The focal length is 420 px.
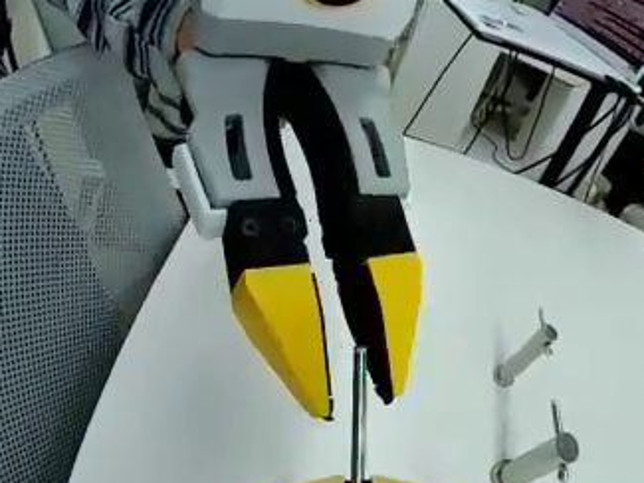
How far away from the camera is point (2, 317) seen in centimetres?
18.3

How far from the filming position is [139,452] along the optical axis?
7.89 inches

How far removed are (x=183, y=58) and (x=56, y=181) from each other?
146 millimetres

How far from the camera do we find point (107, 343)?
26.6 centimetres

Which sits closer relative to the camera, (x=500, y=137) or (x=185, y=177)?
(x=185, y=177)

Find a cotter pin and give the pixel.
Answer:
(355, 414)

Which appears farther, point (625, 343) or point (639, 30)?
point (639, 30)

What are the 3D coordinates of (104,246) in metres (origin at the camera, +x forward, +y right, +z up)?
(0.265, -0.151, 0.000)

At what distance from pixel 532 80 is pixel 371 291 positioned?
2604mm

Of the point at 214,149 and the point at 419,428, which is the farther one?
the point at 419,428

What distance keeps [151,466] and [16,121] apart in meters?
0.212

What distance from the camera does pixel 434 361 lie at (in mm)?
283

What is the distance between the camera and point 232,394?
9.39 inches

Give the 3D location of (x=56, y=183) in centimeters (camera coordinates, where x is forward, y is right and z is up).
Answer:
(22.2, -16.4, 4.1)

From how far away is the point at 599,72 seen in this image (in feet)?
1.438

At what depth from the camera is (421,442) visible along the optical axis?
0.777ft

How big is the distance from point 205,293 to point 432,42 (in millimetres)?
1828

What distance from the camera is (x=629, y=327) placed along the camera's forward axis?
13.95 inches
